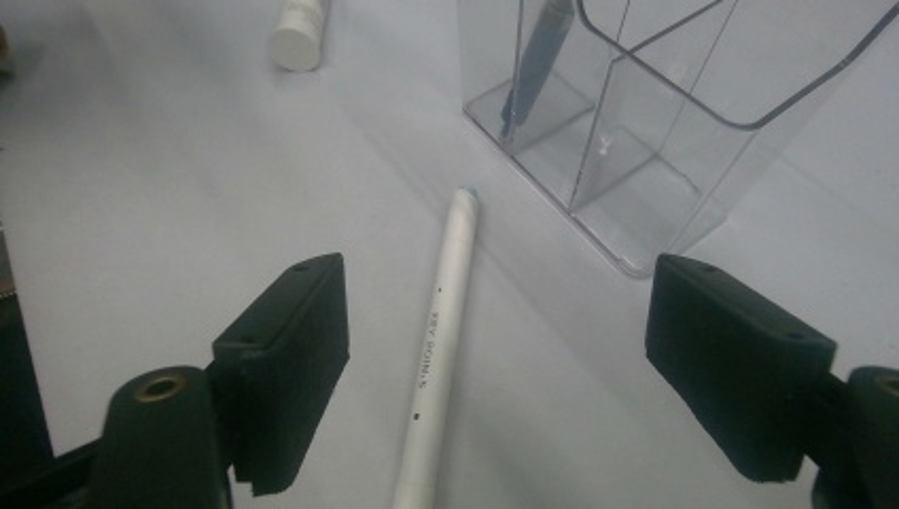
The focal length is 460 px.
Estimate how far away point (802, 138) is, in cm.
22.1
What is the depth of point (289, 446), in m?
0.069
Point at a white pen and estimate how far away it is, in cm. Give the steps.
Position in the image: (442, 340)
Edges: (421, 346), (457, 353)
Span in pixels = √((457 - 421)² + (353 - 346)²) = 37 px
Real span ≈ 1.3 cm
Distance from the camera = focal length × real span / span in pixels = 460 × 1.3 / 37 = 16.2 cm
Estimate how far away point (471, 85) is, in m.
0.217
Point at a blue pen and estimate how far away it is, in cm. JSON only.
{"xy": [541, 54], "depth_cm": 15.9}
